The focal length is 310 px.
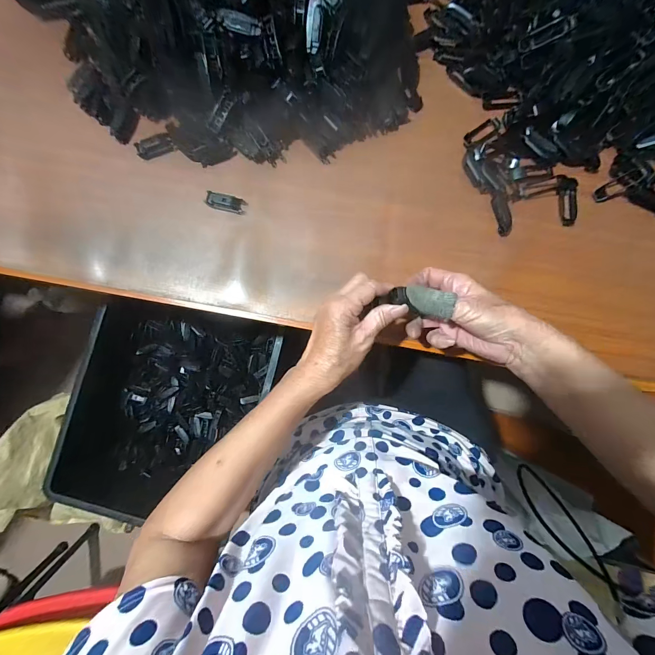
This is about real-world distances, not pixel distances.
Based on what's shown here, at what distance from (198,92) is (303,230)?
8.22 inches

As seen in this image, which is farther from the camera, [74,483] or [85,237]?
[74,483]

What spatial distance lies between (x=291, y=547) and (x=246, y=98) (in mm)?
490

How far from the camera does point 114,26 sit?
406mm

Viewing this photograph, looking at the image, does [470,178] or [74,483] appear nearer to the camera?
[470,178]

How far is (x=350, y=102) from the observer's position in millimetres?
393

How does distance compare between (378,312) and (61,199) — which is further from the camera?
(61,199)

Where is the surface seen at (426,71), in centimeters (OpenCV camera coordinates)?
(13.4, -34.7, 42.5)

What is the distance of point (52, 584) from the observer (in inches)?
31.42

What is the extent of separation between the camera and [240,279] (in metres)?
0.404

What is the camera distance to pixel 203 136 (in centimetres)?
40.9

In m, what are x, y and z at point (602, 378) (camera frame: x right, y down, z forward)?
(0.225, 0.041, 0.256)

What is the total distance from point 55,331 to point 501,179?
4.931 feet

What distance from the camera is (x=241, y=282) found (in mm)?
403

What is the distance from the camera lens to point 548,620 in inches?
7.41

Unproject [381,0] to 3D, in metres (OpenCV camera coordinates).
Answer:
(0.071, -0.429, 0.411)

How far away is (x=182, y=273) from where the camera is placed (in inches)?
16.03

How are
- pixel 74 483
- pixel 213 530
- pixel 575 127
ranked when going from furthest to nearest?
pixel 74 483 → pixel 575 127 → pixel 213 530

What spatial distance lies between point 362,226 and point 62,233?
0.391m

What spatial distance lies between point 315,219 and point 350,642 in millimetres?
393

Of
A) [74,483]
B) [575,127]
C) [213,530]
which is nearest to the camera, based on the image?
[213,530]

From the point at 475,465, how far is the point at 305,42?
0.572 metres

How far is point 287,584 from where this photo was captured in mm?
225
